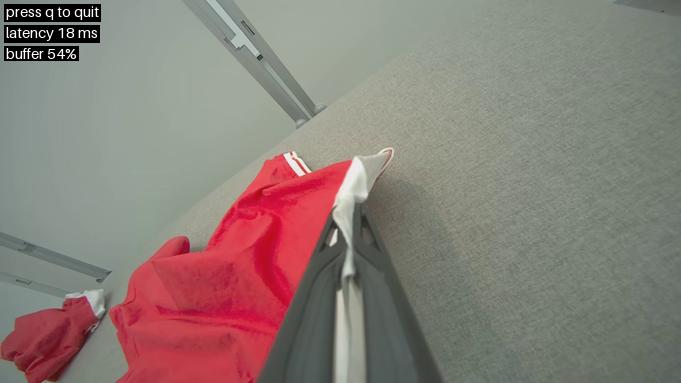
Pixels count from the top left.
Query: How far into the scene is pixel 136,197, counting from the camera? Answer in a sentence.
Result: Pixel 136,197 sits about 79.9 cm away.
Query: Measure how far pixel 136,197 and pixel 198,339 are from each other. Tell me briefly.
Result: approx 75.6 cm
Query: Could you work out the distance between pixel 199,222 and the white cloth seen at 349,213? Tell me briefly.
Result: Straight line: 41.1 cm.
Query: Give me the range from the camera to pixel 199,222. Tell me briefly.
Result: Close to 42.9 cm.
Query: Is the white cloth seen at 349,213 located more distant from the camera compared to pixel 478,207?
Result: No
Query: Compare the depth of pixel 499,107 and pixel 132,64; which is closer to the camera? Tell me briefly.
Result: Looks like pixel 499,107.
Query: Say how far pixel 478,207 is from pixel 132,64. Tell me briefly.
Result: Around 75.3 cm.
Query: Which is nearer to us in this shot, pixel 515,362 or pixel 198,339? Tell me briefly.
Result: pixel 515,362
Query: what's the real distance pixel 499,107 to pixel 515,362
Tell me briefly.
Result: Somewhere around 19.9 cm.
